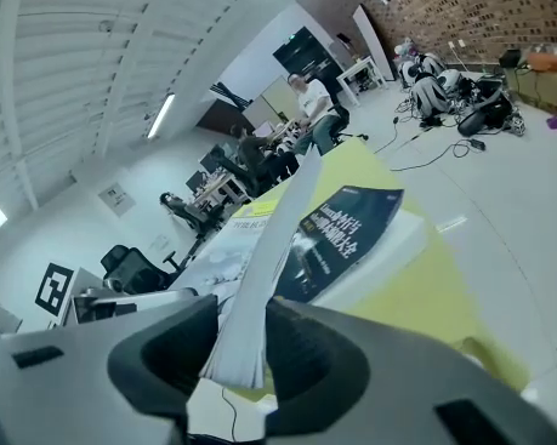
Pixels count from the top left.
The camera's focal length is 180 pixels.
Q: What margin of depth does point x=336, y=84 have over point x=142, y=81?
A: I'd say 12.9 feet.
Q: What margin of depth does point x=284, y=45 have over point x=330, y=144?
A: I'd say 12.8 feet.
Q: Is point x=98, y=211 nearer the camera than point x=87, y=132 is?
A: no
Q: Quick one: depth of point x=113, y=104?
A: Point x=113, y=104 sits about 5.7 feet away.
